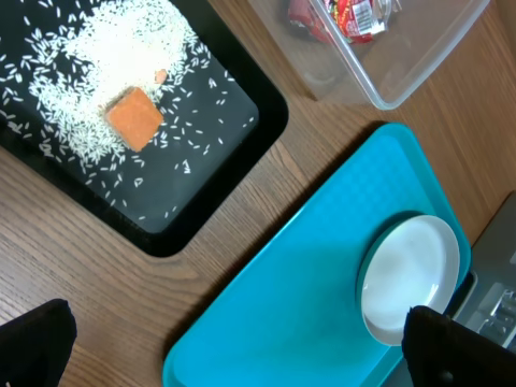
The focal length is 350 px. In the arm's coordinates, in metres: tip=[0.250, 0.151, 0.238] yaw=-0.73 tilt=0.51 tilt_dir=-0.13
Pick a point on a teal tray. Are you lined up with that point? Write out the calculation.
Teal tray: pixel (277, 334)
Going straight down, the gripper lands at: (125, 186)
Error right in the image: about 0.167 m
Error up in the image: about -0.189 m
Image right, in the arm's axes = (cos(yaw), sin(yaw)) = (cos(-0.73), sin(-0.73)) = (0.745, -0.667)
Image up, in the arm's axes = (-sin(yaw), cos(yaw)) = (0.667, 0.745)
Move = error right * image right + error up * image up = 0.167 * (0.745, -0.667) + (-0.189) * (0.667, 0.745) = (-0.002, -0.252) m
Goal = tip + move = (0.250, 0.151) + (-0.002, -0.252) = (0.248, -0.101) m
Distance to move = sqrt((-0.002)^2 + (-0.252)^2) = 0.252 m
Lined up (within 0.02 m)? 0.252 >= 0.02, so no
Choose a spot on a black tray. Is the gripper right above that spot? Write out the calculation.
Black tray: pixel (160, 234)
Going straight down, the gripper lands at: (125, 186)
Error right in the image: about 0.030 m
Error up in the image: about -0.048 m
Image right, in the arm's axes = (cos(yaw), sin(yaw)) = (cos(-0.73), sin(-0.73)) = (0.745, -0.667)
Image up, in the arm's axes = (-sin(yaw), cos(yaw)) = (0.667, 0.745)
Move = error right * image right + error up * image up = 0.030 * (0.745, -0.667) + (-0.048) * (0.667, 0.745) = (-0.010, -0.056) m
Goal = tip + move = (0.250, 0.151) + (-0.010, -0.056) = (0.240, 0.095) m
Distance to move = sqrt((-0.010)^2 + (-0.056)^2) = 0.057 m
Lined up (within 0.02 m)? 0.057 >= 0.02, so no
